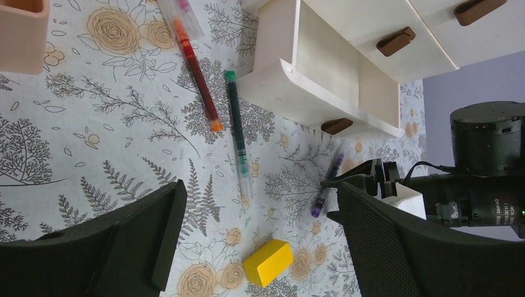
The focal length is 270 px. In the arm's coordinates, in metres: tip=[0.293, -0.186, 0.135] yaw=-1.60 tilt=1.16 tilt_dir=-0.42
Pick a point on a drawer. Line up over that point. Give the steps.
Drawer: at (365, 20)
Where the gripper would land: (170, 185)
Error right in the picture ≈ 0.152 m
Error up in the picture ≈ 0.175 m
Picture right, in the arm's axes = (cos(yaw), sin(yaw)) = (cos(-1.60), sin(-1.60)) = (-0.029, -1.000)
Picture up, in the arm's axes = (-sin(yaw), cos(yaw)) = (1.000, -0.029)
Move = error right × picture right + error up × picture up = 0.152 × (-0.029, -1.000) + 0.175 × (1.000, -0.029) = (0.171, -0.157) m
Target = tip + move = (0.293, -0.186) + (0.171, -0.157) = (0.464, -0.343) m
Distance to move = √(0.171² + (-0.157)²) = 0.232 m
Lined up already (within 0.02 m)? 0.232 ≥ 0.02, so no
